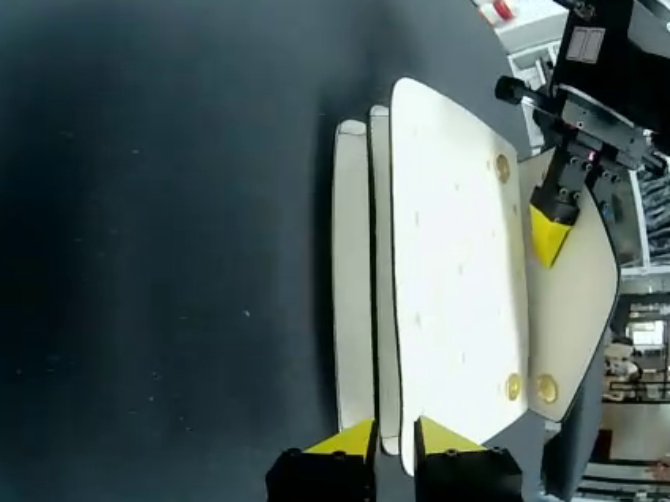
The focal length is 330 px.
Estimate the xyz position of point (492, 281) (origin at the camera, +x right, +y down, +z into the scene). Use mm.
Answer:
(92, 17, 179)

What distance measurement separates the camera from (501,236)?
193 mm

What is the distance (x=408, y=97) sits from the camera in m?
0.157

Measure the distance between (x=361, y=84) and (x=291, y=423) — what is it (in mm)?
224

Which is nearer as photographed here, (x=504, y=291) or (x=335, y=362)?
(x=335, y=362)

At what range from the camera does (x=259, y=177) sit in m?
0.164

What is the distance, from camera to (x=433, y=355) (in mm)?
143

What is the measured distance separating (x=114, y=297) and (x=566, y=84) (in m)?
0.236

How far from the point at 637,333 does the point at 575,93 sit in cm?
516.4

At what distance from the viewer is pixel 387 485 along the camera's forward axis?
184 millimetres

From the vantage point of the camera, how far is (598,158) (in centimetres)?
15.6

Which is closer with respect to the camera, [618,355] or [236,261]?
[236,261]

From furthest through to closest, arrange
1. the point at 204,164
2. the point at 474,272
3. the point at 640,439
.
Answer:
the point at 640,439
the point at 474,272
the point at 204,164

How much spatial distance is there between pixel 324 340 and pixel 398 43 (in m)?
0.268

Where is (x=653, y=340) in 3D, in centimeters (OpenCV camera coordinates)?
(431.1, 109.3, 288.4)

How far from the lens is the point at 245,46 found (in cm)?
16.4

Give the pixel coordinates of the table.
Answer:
(106, 218)

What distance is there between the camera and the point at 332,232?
0.599 ft
